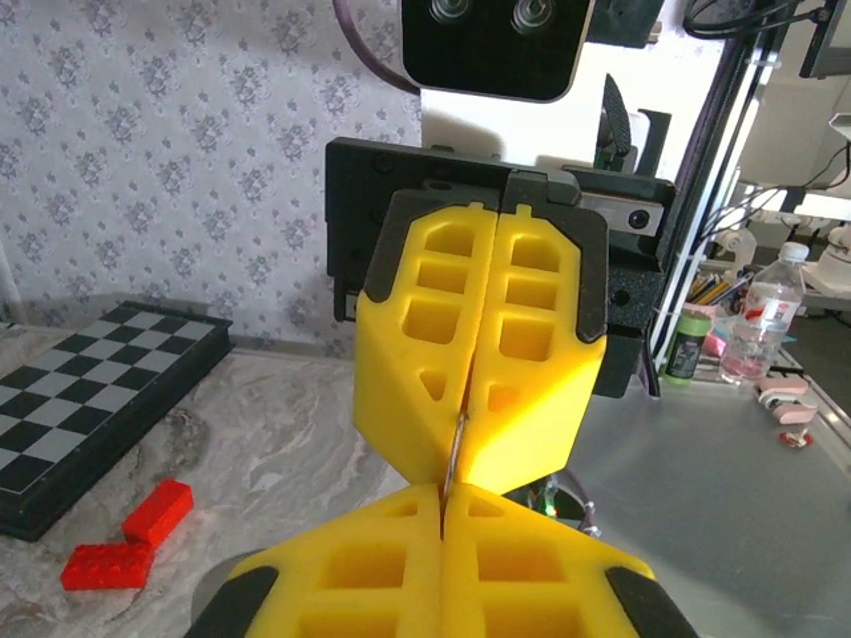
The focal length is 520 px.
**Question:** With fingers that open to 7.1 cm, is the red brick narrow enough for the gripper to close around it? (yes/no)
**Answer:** yes

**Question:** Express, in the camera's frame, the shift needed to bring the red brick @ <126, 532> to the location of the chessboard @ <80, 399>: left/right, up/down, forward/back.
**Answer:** 12.2 cm left, 10.3 cm up, 11.8 cm forward

